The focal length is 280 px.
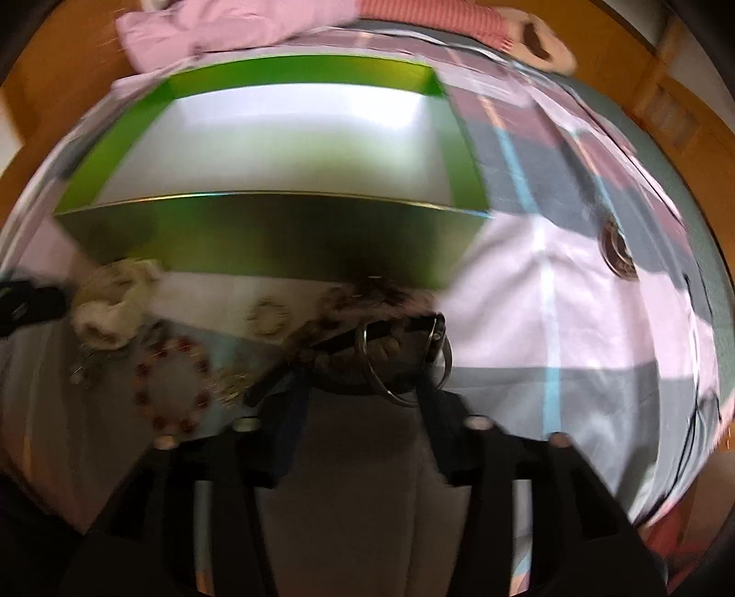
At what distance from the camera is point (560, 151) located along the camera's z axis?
0.27m

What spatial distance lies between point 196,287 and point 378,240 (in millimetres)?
121

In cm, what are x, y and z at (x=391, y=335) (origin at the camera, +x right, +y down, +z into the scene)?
(1.3, 1.7, 13.1)

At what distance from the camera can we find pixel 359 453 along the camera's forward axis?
132 millimetres

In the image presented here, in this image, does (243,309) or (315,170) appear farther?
(315,170)

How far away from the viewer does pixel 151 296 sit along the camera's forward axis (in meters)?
0.15

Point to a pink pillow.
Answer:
(229, 27)

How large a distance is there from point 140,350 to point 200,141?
215 mm

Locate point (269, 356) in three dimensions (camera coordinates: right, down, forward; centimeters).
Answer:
(-5.2, 3.2, 15.0)

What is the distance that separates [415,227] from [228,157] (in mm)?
199

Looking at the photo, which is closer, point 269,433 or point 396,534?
point 269,433

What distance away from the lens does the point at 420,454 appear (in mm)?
133

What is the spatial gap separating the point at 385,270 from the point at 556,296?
0.463ft

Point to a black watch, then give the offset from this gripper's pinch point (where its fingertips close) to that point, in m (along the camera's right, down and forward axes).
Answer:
[438,335], offset (0.035, -0.020, 0.001)

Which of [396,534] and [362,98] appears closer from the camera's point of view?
[396,534]

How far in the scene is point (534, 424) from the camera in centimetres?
14.3

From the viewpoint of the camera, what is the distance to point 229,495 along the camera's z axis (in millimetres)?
48

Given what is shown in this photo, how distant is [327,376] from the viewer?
13.3 cm

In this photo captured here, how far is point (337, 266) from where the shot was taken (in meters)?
0.15
